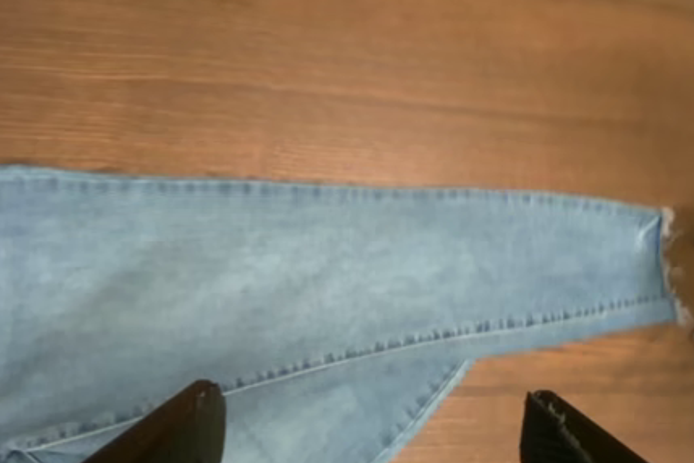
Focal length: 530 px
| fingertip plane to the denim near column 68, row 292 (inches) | 11.5 |
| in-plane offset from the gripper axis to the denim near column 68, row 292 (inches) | left 10.0 / down 6.7 |
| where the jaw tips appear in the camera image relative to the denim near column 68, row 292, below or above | below |
